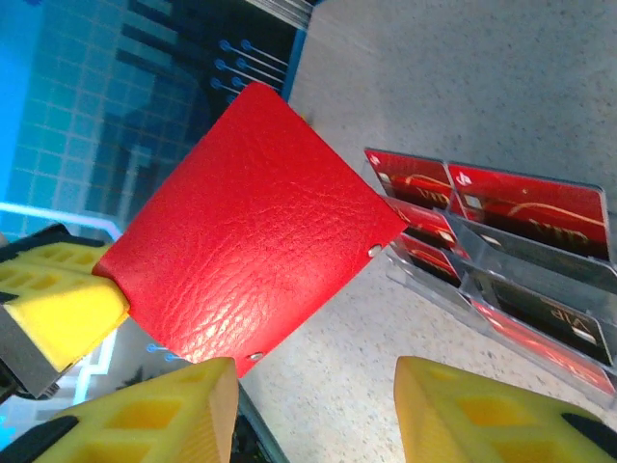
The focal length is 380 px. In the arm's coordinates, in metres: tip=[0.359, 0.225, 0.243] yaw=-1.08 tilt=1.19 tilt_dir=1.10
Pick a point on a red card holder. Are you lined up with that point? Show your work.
Red card holder: at (262, 224)
Spot straight below the gripper: right of the image
Error right in the image ≈ -0.038 m
Error up in the image ≈ 0.058 m
Image right, in the arm's axes = (cos(yaw), sin(yaw)) = (cos(-1.08), sin(-1.08)) = (0.471, -0.882)
Image up, in the arm's axes = (-sin(yaw), cos(yaw)) = (0.882, 0.471)
Move = error right × image right + error up × image up = -0.038 × (0.471, -0.882) + 0.058 × (0.882, 0.471) = (0.033, 0.061) m
New position = tip + move = (0.359, 0.225) + (0.033, 0.061) = (0.392, 0.286) m
Distance to move = √(0.033² + 0.061²) = 0.069 m
Lined up (within 0.02 m)? 0.069 ≥ 0.02, so no
